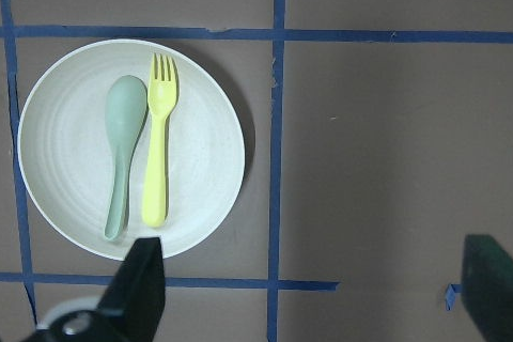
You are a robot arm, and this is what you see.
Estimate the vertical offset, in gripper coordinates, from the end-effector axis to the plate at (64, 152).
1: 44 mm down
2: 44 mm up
1
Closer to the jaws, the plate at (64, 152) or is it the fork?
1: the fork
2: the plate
1
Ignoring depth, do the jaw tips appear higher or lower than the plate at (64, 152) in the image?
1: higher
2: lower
2
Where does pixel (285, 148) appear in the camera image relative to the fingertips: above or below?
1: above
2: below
1
